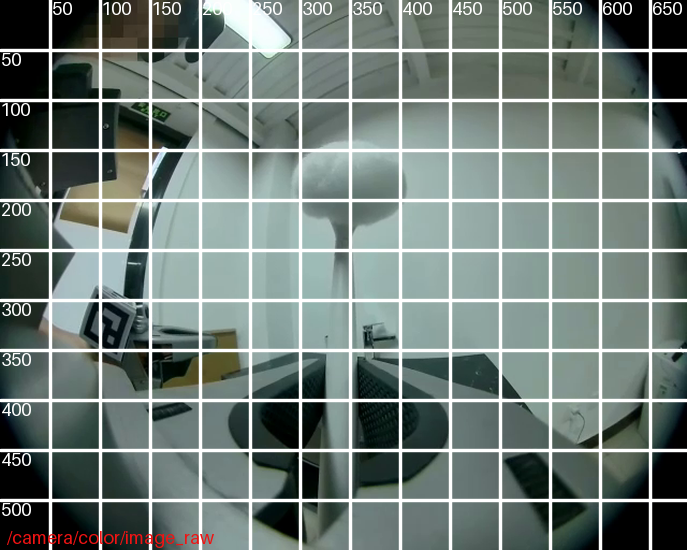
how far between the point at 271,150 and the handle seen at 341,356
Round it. about 190 cm
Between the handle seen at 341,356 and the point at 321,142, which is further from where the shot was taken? the point at 321,142
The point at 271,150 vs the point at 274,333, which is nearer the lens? the point at 274,333
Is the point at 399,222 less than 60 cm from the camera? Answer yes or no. no
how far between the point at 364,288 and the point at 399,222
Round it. about 42 cm
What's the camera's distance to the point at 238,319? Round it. about 110 cm
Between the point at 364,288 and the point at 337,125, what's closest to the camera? the point at 364,288
